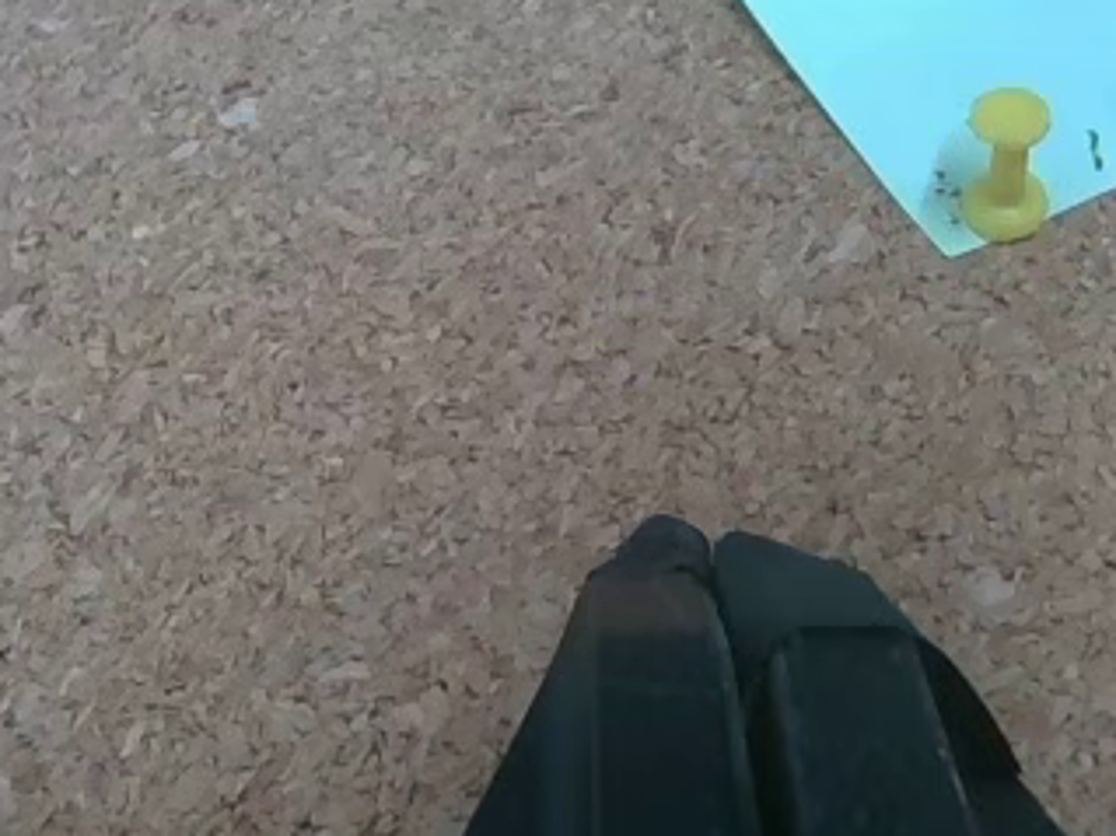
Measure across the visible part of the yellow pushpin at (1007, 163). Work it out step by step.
Real size ~ 1.3 cm
Opposite edges: (1004, 240), (1010, 89)
Apparent size = sqrt((1010 - 1004)**2 + (240 - 89)**2) = 151 px
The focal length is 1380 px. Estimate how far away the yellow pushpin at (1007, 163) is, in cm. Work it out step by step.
Depth = focal length * real size / apparent size = 1380 * 1.3 / 151 = 11.9 cm
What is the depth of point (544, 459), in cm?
11.5
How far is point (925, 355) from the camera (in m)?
0.119
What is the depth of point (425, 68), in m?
0.140
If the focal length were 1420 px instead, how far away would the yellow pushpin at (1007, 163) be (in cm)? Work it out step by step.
Depth = focal length * real size / apparent size = 1420 * 1.3 / 151 = 12.2 cm
